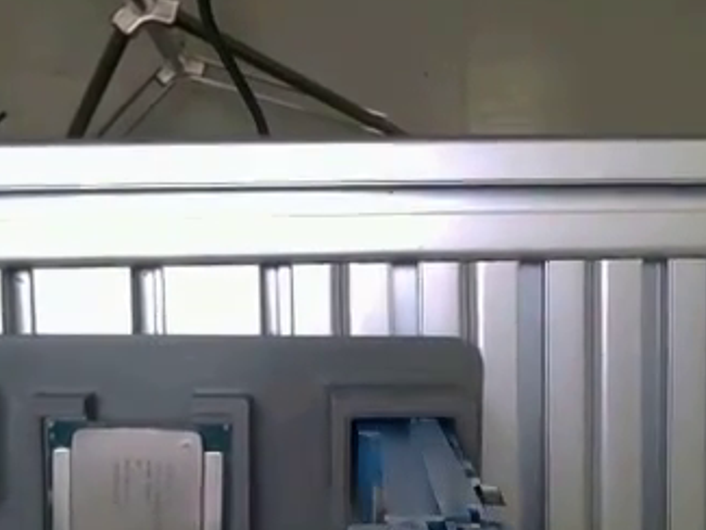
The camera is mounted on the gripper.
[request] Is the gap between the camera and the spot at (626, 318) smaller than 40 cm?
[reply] Yes
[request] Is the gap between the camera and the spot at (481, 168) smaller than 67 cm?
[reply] Yes
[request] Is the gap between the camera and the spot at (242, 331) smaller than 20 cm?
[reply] No
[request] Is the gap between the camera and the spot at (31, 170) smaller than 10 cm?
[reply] No
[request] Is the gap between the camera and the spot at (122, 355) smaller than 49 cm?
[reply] Yes
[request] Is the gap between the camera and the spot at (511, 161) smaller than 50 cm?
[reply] Yes
